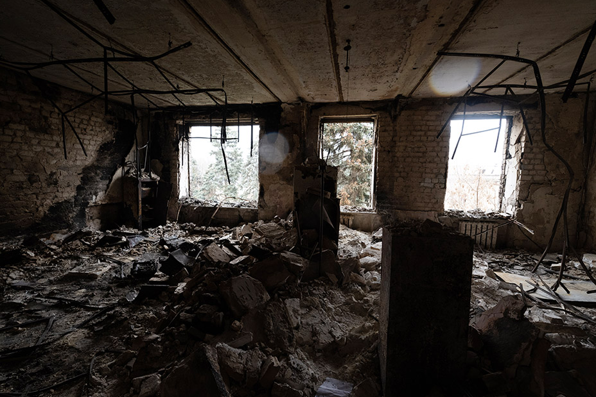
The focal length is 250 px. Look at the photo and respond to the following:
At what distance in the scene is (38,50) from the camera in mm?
3309

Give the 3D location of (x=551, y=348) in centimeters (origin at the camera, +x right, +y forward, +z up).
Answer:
(187, 183, -111)

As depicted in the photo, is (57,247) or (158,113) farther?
(158,113)

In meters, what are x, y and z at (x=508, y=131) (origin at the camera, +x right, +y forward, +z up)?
(4.32, 5.04, 1.37)

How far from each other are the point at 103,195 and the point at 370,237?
20.2ft

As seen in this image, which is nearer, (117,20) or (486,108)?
(117,20)

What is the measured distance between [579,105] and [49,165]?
1004 cm

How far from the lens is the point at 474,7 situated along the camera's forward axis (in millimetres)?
2179

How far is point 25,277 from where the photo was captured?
3.45 m

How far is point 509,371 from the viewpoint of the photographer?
5.30 ft

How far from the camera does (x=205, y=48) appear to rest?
309cm

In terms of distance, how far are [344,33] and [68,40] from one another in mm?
3241

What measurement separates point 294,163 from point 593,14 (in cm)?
465

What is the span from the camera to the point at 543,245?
4919mm

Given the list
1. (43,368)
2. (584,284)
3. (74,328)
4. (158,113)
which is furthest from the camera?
(158,113)

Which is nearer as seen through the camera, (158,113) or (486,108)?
(486,108)

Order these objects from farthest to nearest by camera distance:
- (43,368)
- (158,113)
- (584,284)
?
(158,113)
(584,284)
(43,368)

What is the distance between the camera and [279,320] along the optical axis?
2.19 m

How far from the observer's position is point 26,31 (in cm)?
279

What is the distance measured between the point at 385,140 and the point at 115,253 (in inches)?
223

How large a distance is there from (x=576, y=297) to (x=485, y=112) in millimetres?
3628

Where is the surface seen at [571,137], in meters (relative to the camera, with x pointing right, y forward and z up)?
(5.13, 4.61, 1.15)

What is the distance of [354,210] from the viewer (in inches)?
232
